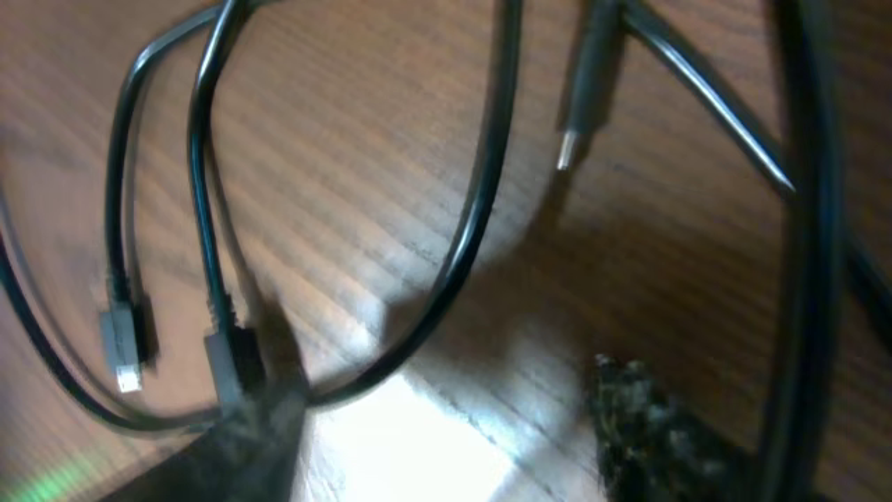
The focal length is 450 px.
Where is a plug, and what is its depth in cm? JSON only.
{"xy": [121, 339], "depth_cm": 14.6}
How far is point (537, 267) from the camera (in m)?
0.100
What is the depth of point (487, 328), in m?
0.106
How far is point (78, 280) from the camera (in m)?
0.160
